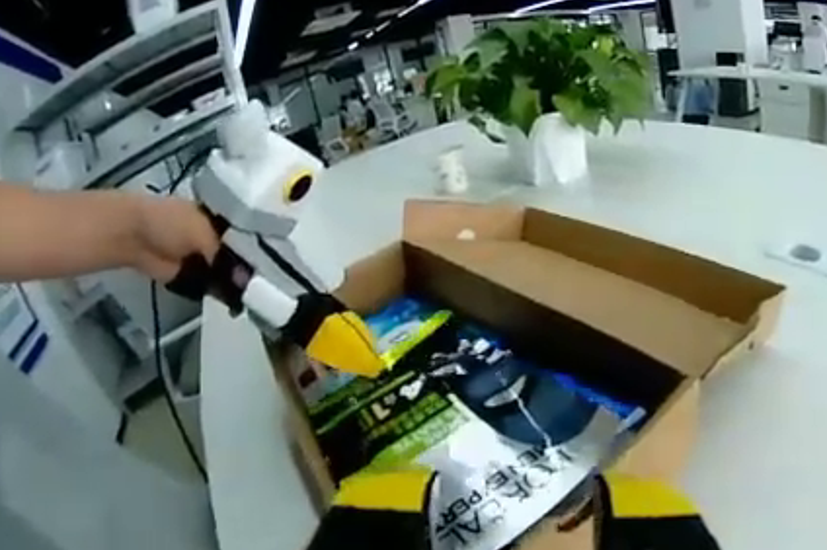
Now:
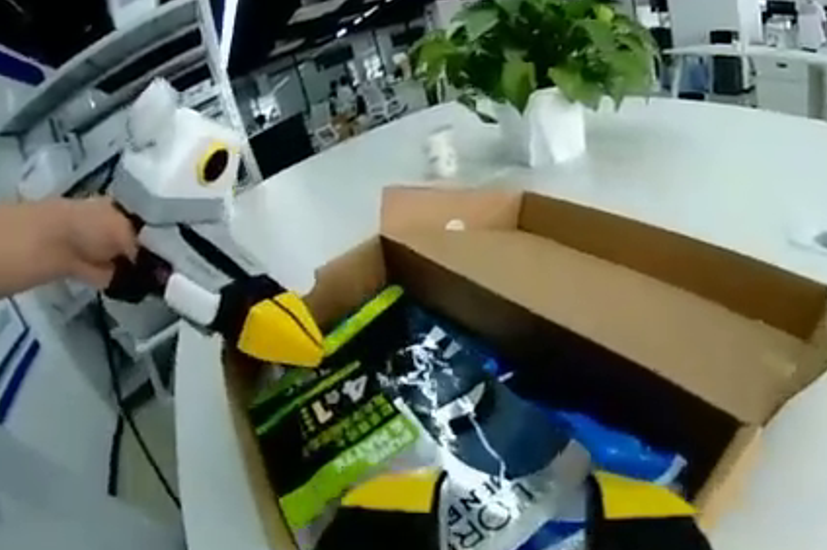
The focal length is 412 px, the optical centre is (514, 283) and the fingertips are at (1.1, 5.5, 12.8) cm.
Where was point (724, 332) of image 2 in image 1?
[693, 323]
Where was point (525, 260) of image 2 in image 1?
[533, 266]
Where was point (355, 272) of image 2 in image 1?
[380, 271]
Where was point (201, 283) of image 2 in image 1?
[281, 289]
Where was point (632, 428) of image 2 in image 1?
[608, 390]
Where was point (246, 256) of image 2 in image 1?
[309, 272]
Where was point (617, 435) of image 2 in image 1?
[598, 399]
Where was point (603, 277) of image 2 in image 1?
[598, 282]
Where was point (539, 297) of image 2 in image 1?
[538, 290]
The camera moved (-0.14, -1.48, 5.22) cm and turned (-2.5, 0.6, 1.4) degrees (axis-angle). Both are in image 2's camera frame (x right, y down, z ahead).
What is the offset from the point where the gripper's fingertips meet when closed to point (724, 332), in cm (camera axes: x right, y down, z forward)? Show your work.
In image 1: (693, 323)
Lens distortion: too large to triangulate
Depth by eye: about 20.8 cm
Right of the camera: about 11.8 cm
Down from the camera: about 2.8 cm
From the fingertips = (right, down, depth) - fingertips = (11.8, 2.8, 20.8) - (1.1, 5.5, 12.8) = (10.7, -2.7, 8.0) cm
Between the fingers? no
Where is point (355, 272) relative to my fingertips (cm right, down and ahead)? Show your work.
In image 1: (380, 271)
Lens distortion: too large to triangulate
Depth by eye: about 30.7 cm
Right of the camera: about -12.4 cm
Down from the camera: about -0.9 cm
From the fingertips = (right, down, depth) - fingertips = (-12.4, -0.9, 30.7) - (1.1, 5.5, 12.8) = (-13.5, -6.4, 17.9) cm
Between the fingers? no
